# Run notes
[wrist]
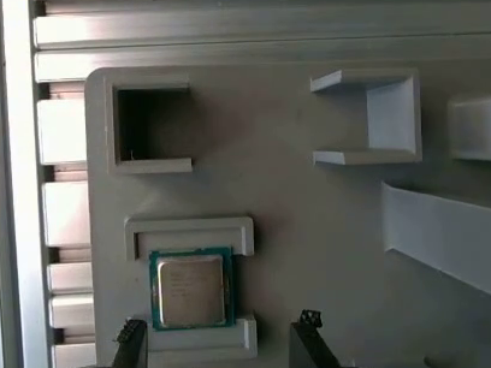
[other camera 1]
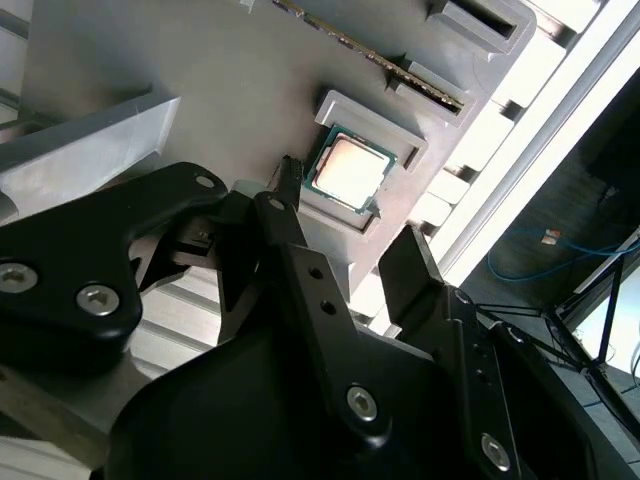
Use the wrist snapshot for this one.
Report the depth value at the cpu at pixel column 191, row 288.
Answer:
~0.214 metres
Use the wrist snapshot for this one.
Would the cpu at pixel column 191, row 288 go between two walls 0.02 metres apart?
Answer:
No
